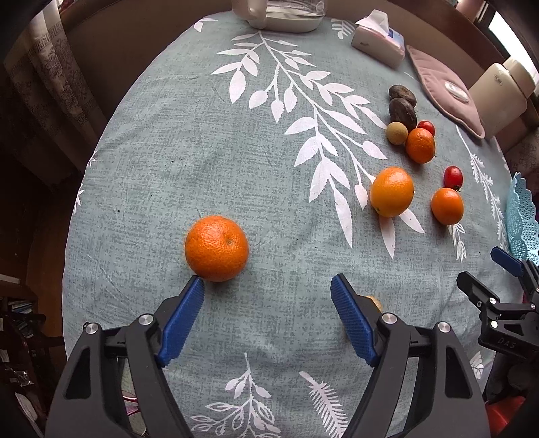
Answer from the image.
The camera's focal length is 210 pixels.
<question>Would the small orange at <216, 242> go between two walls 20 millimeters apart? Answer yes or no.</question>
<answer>No</answer>
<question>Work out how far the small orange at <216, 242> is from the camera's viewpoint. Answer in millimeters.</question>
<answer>I'd say 112 millimeters.</answer>
